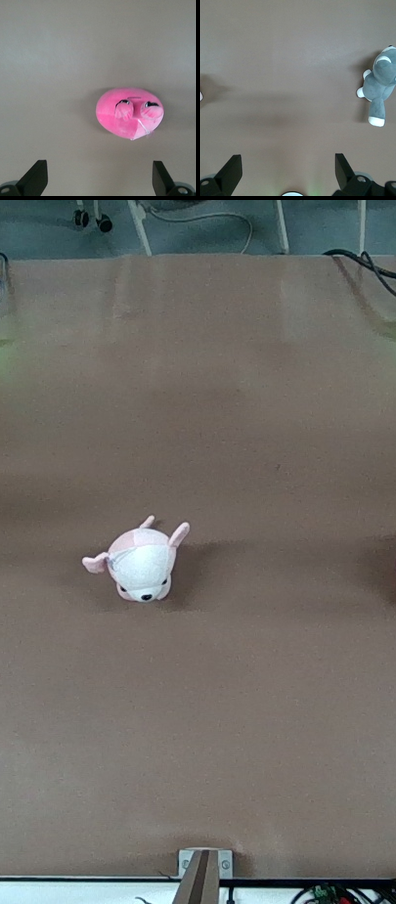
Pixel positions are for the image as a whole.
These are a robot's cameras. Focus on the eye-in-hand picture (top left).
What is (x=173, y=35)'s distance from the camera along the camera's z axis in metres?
0.546

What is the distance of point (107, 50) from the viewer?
55.8 centimetres

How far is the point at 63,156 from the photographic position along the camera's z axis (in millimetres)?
612

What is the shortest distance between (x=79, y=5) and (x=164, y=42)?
0.922ft

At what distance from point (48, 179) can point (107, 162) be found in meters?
0.216

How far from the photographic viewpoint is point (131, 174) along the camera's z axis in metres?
0.618

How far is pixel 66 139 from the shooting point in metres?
0.603

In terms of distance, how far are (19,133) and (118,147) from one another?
1.097 feet

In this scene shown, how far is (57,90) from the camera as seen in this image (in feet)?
1.903

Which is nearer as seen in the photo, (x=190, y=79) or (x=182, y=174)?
(x=190, y=79)

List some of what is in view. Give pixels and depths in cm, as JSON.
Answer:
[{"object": "pink toy", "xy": [129, 113], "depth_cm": 41.5}]

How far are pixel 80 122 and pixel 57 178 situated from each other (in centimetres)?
21.7

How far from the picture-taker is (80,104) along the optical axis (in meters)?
0.585

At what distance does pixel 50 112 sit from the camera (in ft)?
1.938

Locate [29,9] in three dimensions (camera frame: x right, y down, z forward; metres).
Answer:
(-0.200, -0.259, 0.547)

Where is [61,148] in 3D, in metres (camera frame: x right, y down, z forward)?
(-0.124, 0.170, 0.608)

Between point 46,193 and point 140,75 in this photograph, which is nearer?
point 140,75
